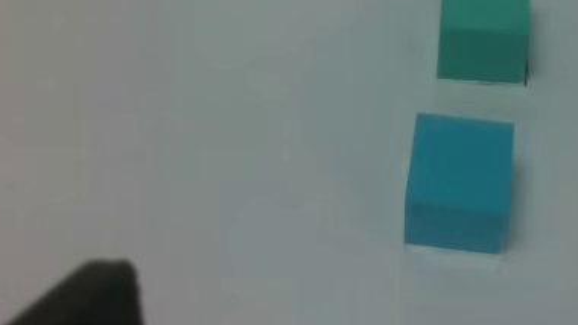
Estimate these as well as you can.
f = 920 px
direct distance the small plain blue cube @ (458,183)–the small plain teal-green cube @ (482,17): 8.5cm
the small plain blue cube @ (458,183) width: 4.1cm
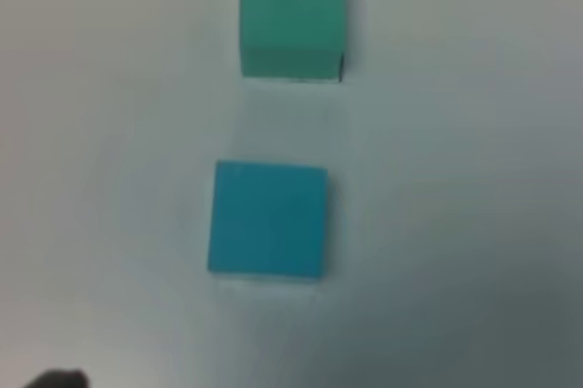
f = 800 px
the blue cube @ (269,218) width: 4.0cm
